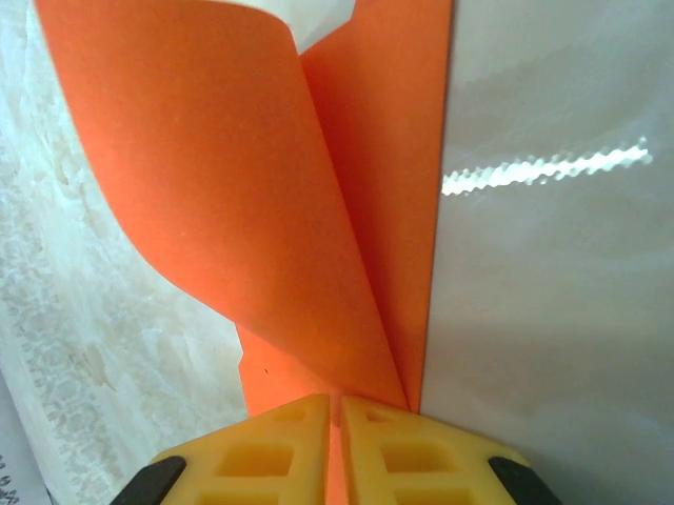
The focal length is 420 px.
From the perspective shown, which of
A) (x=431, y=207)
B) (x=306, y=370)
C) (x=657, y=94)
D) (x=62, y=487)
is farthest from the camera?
(x=62, y=487)

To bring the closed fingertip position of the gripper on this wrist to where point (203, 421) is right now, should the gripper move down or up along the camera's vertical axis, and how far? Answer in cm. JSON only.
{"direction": "down", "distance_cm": 2.3}

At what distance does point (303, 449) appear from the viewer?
66mm

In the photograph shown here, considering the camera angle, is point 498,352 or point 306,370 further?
point 306,370

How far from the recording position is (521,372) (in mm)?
62

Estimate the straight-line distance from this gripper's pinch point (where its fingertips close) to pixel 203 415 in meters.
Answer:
0.073

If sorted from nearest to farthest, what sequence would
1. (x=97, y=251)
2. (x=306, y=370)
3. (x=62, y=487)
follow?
(x=306, y=370)
(x=97, y=251)
(x=62, y=487)

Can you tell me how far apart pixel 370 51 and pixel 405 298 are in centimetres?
4.0

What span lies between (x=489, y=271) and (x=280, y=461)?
0.047 meters

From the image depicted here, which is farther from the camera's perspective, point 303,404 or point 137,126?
point 303,404

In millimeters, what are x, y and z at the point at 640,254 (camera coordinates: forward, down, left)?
(48, 0, -35)

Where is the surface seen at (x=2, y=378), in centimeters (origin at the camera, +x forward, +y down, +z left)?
(57.3, 17.0, 46.8)

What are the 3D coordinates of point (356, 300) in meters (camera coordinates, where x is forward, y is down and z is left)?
(0.072, 0.008, -0.003)

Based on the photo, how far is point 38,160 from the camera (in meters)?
0.189

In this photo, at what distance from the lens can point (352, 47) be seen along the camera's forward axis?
2.51 inches

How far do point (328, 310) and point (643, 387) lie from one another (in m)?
0.046

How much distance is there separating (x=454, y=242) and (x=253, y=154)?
33 mm

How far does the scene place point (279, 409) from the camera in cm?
8.0

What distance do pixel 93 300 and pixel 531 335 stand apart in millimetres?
197

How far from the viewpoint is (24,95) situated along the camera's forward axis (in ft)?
0.579

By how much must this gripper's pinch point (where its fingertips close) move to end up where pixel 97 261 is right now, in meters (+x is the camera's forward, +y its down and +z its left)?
(0.081, -0.033, 0.103)

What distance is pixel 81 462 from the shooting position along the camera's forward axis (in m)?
0.345

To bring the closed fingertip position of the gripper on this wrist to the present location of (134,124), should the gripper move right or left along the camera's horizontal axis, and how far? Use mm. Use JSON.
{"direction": "left", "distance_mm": 28}

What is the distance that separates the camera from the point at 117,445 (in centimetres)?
24.6

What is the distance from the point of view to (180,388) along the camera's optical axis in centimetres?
15.2

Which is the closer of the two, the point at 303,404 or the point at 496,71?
the point at 496,71
